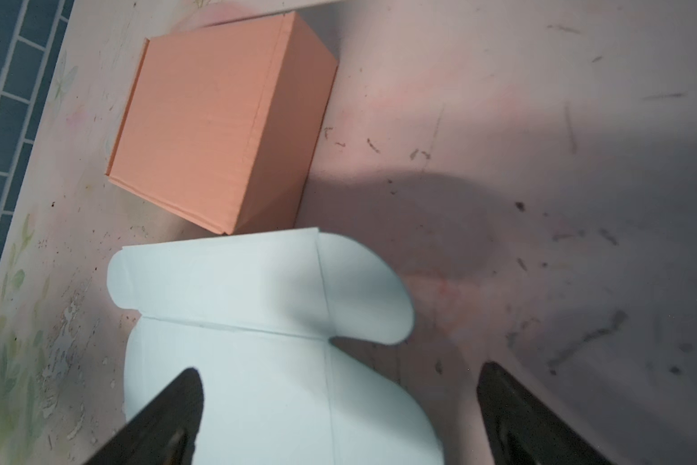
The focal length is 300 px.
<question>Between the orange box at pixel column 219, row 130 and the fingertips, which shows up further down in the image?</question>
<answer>The fingertips</answer>
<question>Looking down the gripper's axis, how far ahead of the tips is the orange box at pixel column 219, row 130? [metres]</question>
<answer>About 0.096 m</answer>
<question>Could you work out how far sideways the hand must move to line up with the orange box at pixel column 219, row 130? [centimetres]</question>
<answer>5.8 cm left</answer>
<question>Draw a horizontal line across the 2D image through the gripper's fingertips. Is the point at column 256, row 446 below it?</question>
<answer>Yes</answer>
